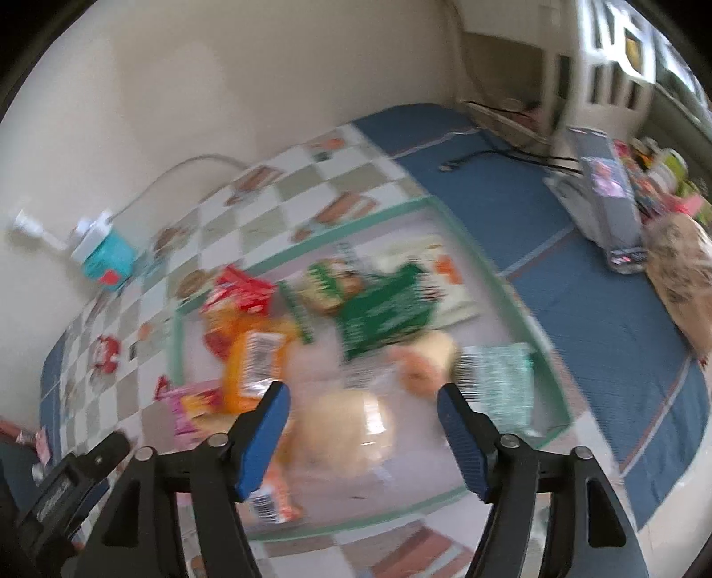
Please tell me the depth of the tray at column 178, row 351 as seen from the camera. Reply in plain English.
The camera sees the tray at column 178, row 351 at a depth of 23.1cm.
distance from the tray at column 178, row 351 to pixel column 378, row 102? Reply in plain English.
A string stretched from the tray at column 178, row 351 to pixel column 378, row 102 would measure 50.6cm.
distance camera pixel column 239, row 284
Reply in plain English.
Pixel column 239, row 284 sits 22.3cm from the camera.
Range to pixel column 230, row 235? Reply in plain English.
Pixel column 230, row 235 lies at roughly 32.4cm from the camera.
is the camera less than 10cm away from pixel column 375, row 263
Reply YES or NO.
NO.
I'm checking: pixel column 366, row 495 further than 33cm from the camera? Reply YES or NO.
NO.
